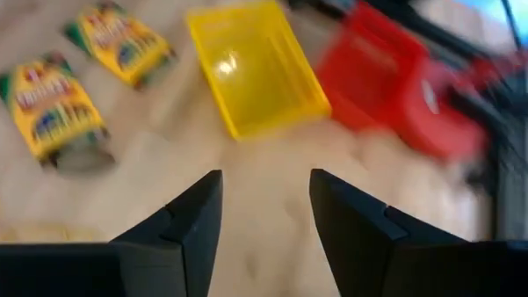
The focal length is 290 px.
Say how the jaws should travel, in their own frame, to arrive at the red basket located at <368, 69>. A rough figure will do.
Right 17 cm, up 0 cm, forward 33 cm.
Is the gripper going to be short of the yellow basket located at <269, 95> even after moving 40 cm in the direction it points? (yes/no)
No.
